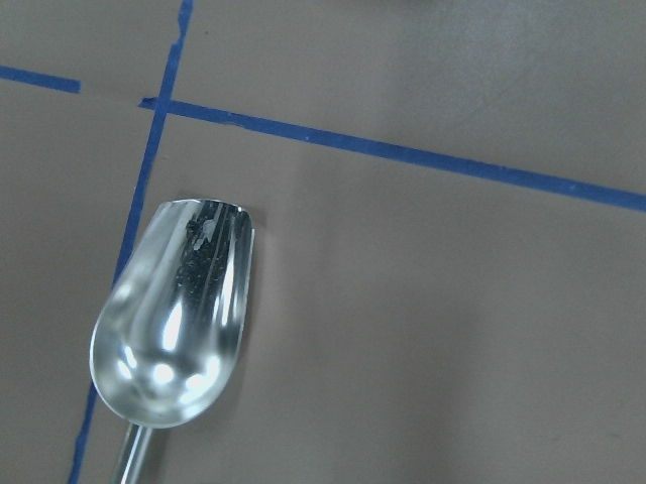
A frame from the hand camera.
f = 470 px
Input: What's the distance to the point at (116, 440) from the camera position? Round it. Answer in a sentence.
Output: Looking through the camera, the point at (116, 440) is about 34 cm away.
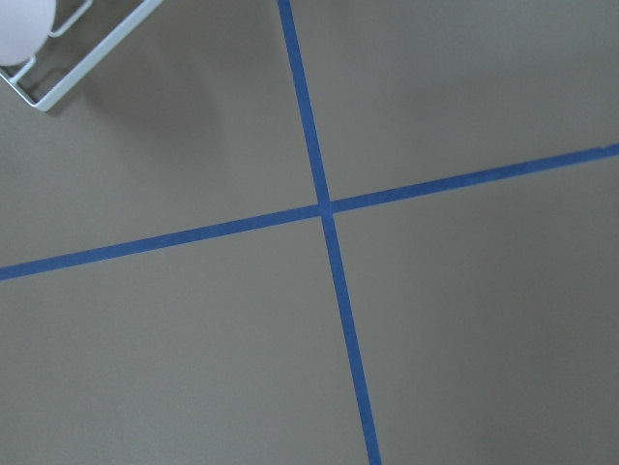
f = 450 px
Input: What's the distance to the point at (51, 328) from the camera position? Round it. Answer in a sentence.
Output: Looking through the camera, the point at (51, 328) is about 36 cm away.
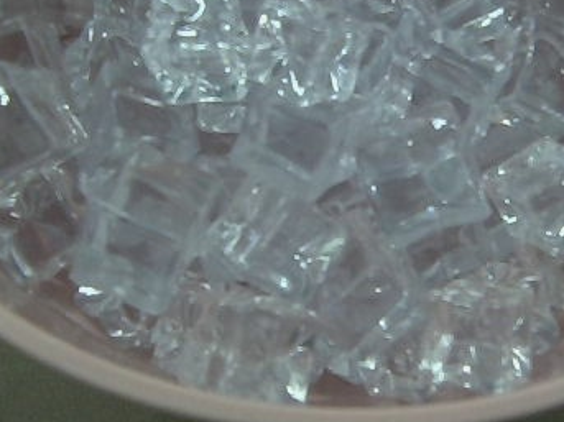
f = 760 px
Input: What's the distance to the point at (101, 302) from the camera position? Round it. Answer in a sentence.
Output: Looking through the camera, the point at (101, 302) is about 16 cm away.
